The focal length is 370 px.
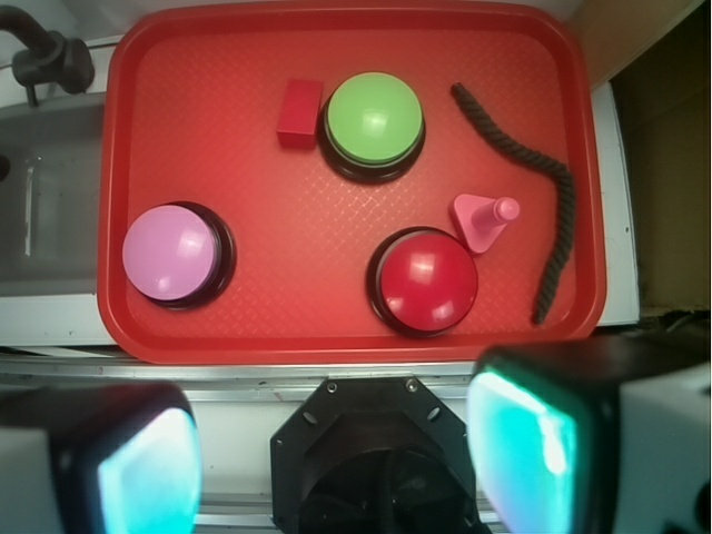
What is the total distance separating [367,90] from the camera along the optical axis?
27.8 cm

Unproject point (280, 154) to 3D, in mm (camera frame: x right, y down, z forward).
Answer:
(-47, -98, 303)

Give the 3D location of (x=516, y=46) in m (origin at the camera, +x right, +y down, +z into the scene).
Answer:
(0.162, -0.205, 0.316)

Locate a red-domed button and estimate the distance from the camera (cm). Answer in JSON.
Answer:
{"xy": [425, 278], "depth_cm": 26.3}

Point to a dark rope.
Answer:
(566, 211)

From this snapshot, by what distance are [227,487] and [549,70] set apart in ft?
1.477

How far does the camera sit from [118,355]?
0.962 feet

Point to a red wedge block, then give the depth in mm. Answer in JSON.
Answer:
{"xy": [299, 110], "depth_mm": 291}

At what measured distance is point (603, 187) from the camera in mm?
308

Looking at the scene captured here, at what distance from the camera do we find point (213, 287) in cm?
27.7

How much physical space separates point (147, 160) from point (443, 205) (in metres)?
0.249

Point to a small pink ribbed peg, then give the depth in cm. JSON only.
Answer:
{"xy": [486, 217], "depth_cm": 27.3}

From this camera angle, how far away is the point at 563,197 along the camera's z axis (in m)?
0.296

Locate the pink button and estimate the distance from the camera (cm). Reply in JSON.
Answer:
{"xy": [169, 253], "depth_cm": 26.6}

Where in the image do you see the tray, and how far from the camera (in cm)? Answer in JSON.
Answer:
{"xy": [234, 323], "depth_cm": 29.0}

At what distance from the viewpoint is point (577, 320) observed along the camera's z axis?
0.286m

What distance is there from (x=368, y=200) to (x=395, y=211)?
0.078 feet

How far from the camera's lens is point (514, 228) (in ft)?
0.985

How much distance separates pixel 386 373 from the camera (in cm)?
28.8

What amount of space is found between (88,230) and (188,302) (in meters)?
0.115
